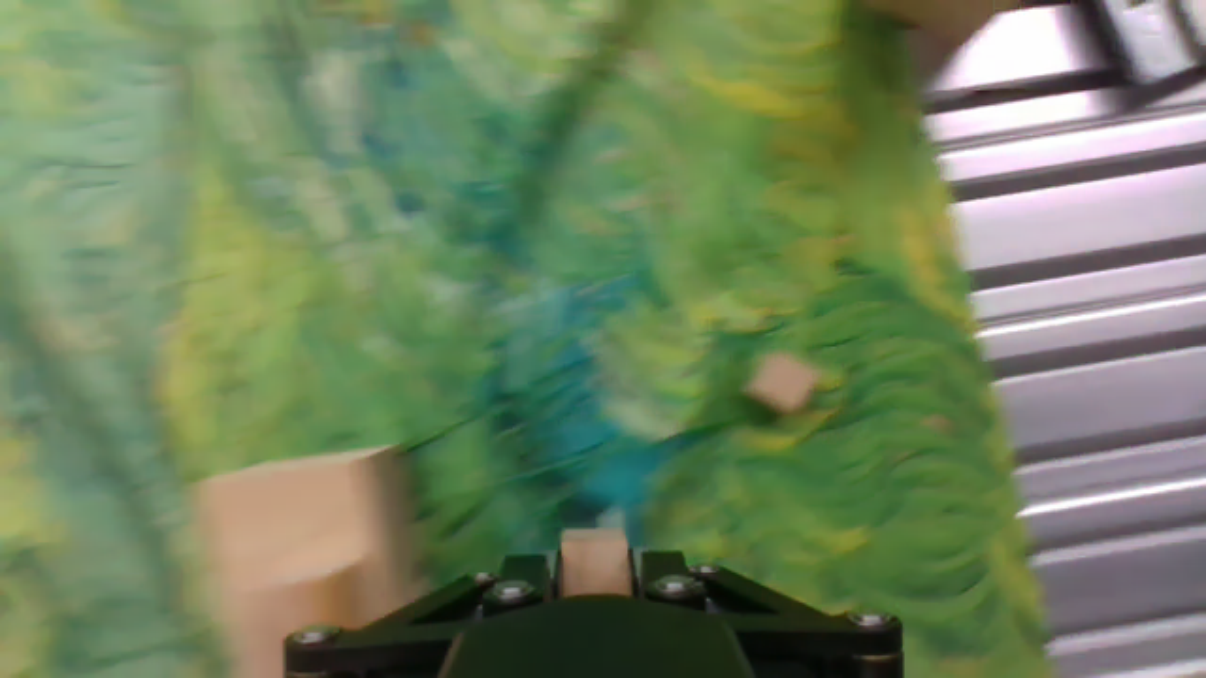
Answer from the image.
**Question:** How far away does the small block near <781, 387> sit from the point where this was shot? Give it in meters. Roughly is fine. Answer in a sentence.
**Answer:** That's 0.35 m.

**Question:** Would the small block near <781, 387> make it through a 0.05 m-wide passage?
**Answer:** yes

